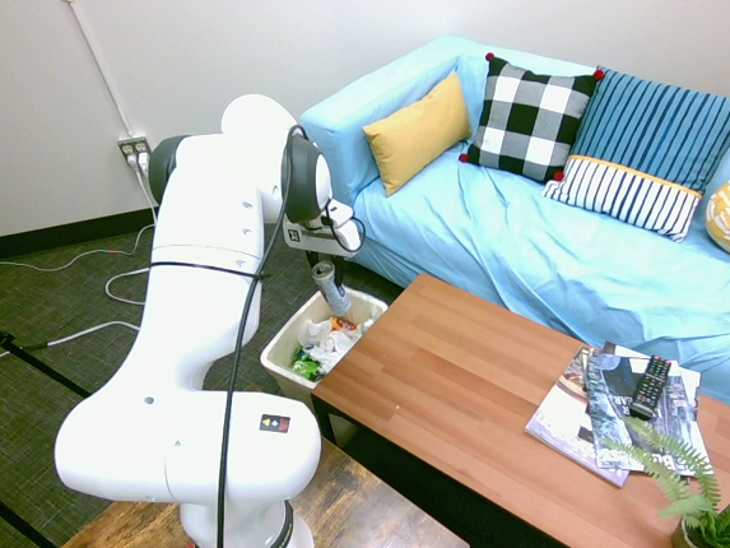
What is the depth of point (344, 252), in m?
1.149
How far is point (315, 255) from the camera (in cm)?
121.4
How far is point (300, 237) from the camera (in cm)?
119.2
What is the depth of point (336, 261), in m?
1.192
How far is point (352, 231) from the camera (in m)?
1.129
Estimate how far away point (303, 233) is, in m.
1.182
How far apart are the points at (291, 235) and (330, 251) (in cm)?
11.3
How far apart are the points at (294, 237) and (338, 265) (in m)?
0.122
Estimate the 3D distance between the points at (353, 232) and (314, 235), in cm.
10.1
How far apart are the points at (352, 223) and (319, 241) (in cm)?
9.4
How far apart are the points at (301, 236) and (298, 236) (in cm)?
0.8
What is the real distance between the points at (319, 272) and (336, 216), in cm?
18.8
